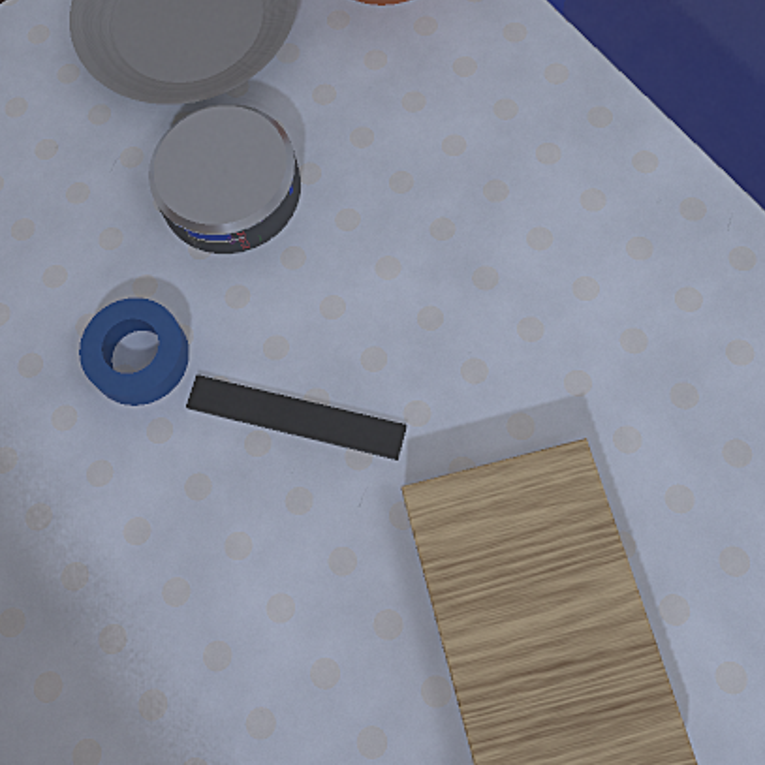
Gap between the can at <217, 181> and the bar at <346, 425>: 7.4 cm
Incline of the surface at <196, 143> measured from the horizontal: 0 deg
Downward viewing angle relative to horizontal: 72 deg
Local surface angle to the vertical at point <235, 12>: 90 deg
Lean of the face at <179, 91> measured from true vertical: 61 deg
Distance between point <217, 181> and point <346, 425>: 15.6 cm
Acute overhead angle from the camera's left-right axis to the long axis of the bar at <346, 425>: 15 deg
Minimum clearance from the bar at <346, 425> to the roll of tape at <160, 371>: 0.8 cm
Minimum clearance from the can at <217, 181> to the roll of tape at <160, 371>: 4.2 cm
